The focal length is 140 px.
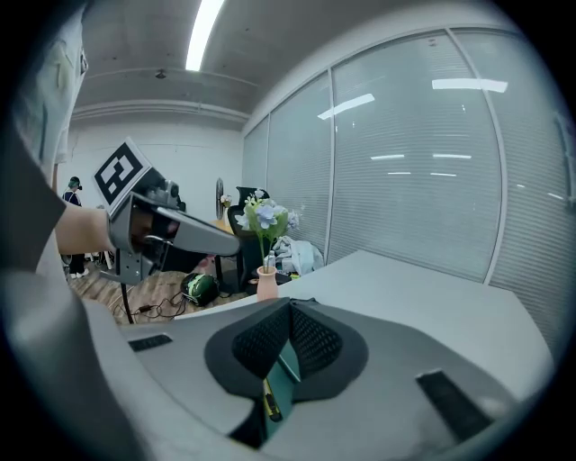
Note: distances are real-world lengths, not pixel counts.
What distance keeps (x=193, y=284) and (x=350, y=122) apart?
2.03 meters

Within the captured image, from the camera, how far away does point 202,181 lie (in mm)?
2418

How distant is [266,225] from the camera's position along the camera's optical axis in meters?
0.29

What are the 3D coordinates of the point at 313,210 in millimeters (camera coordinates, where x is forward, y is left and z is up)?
(1220, -242, 153)

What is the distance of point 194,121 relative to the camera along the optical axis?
2090 mm

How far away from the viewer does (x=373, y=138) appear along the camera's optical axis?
2.352ft

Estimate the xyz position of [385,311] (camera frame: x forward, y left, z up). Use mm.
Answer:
(314, -296, -254)

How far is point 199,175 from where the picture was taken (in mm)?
2362

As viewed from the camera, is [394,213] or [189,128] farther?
[189,128]

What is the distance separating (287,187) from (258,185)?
2.580ft

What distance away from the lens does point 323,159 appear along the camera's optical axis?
1.07 m

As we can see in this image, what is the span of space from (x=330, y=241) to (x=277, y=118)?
1.76 m

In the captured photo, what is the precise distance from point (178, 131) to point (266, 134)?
6.590ft

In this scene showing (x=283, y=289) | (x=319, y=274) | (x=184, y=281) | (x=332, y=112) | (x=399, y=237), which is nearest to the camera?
(x=283, y=289)

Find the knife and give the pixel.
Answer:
(268, 401)

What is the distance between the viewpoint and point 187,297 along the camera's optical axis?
111.7 centimetres

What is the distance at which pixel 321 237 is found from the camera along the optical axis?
116.2 centimetres

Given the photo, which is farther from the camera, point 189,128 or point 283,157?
point 189,128
